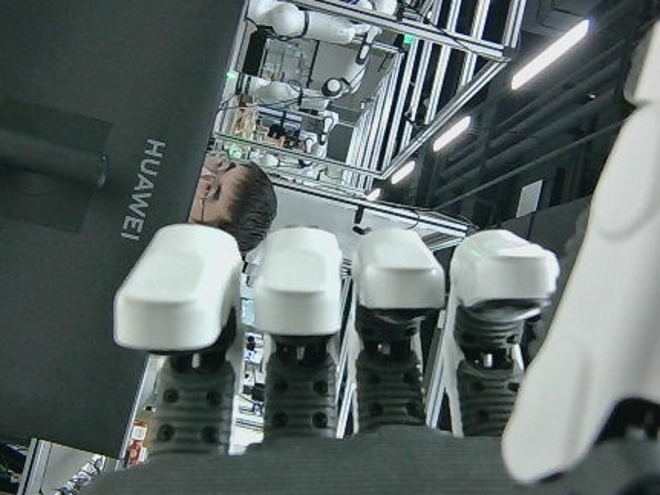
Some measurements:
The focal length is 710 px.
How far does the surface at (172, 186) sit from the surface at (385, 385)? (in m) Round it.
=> Roughly 0.57 m.
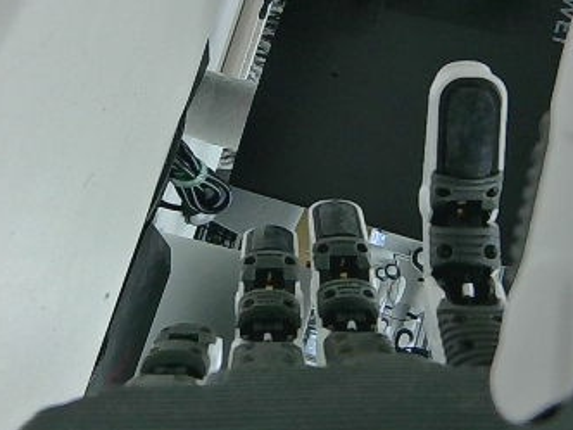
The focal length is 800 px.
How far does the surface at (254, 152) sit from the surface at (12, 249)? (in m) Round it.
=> Roughly 0.42 m.
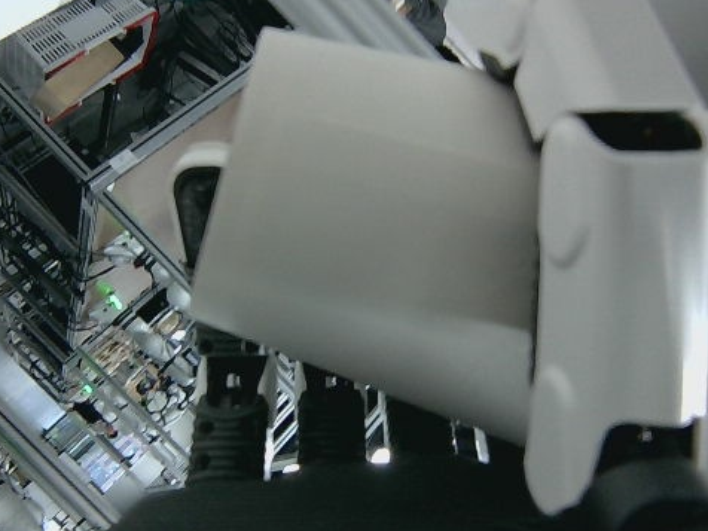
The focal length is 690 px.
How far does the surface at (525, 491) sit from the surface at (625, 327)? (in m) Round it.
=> Roughly 0.05 m.
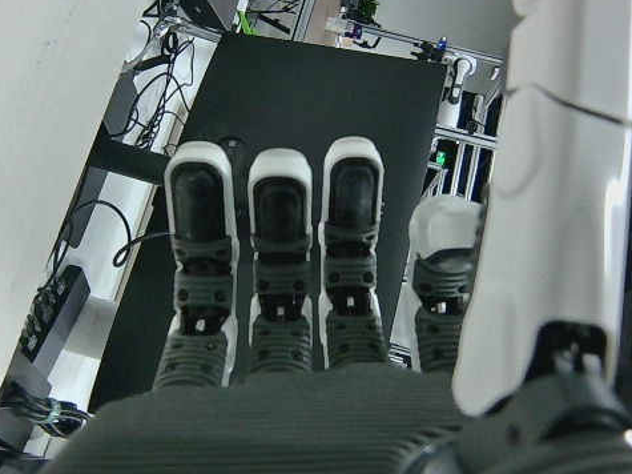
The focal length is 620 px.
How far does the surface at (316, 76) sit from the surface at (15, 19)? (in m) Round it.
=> Roughly 0.45 m.
